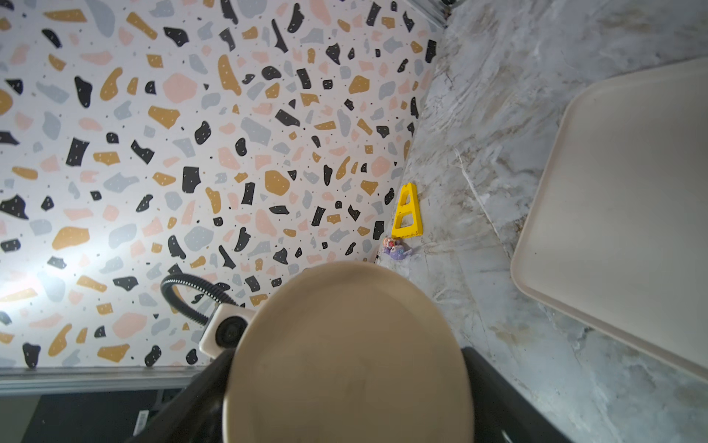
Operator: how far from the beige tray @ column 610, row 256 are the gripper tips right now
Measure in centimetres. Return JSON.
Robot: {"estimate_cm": 34.1}
